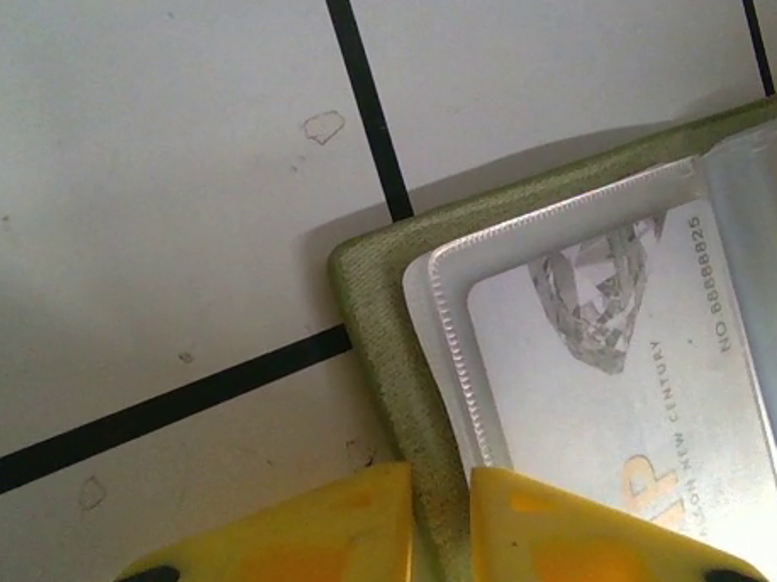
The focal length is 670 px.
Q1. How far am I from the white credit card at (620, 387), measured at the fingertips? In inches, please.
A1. ~1.4 in

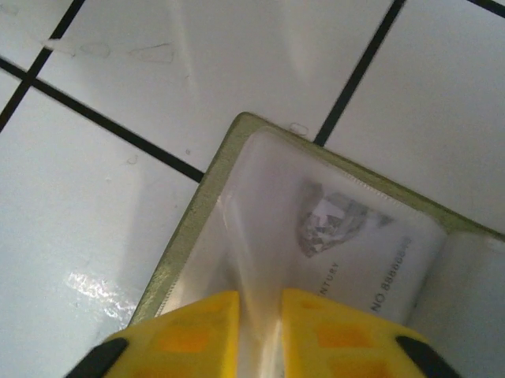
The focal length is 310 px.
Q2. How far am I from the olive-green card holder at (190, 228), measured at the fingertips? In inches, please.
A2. ~1.3 in

